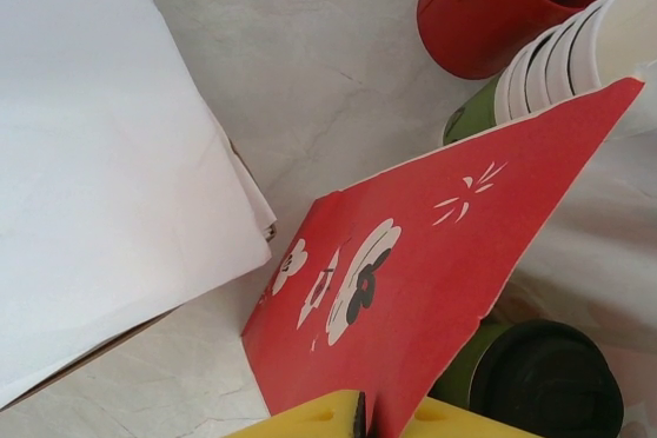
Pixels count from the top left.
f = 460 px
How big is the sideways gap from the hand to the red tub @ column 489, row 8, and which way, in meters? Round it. right 0.07 meters
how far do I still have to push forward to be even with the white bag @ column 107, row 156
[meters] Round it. 0.16 meters
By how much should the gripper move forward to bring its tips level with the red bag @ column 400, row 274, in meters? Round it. 0.04 meters
